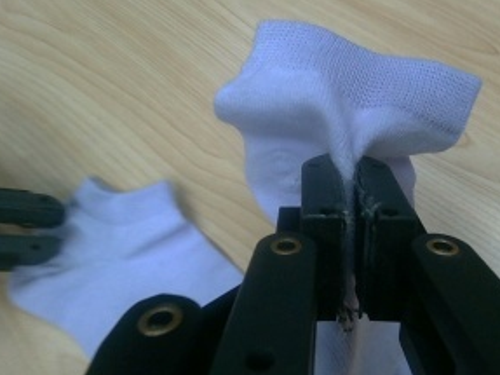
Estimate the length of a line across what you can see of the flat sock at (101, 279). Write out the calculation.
Physical size: about 8.9 cm
Edges: (48, 321), (184, 214)
Size in the image = sqrt((184 - 48)^2 + (321 - 214)^2) = 173 px
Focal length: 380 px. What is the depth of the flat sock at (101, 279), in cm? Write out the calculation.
Distance = focal length * physical size / size in the image = 380 * 8.9 / 173 = 19.5 cm
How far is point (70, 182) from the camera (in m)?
0.23
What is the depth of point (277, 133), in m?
0.11
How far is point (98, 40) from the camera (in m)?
0.27
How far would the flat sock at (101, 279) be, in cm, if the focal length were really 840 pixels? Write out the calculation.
Distance = focal length * physical size / size in the image = 840 * 8.9 / 173 = 43.2 cm
